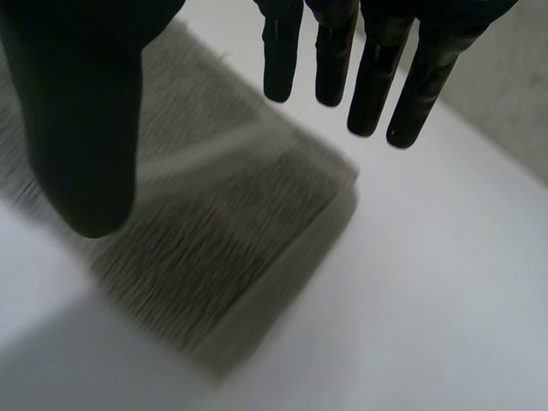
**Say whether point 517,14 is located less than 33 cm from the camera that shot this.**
No

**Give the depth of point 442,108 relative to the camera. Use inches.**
It's 22.5 in away.

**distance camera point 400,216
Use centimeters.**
Point 400,216 sits about 43.2 cm away.

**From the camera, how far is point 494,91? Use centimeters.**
Depth: 54.3 cm.

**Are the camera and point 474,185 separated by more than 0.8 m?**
No

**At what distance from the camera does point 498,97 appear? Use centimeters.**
It's about 54.3 cm away.

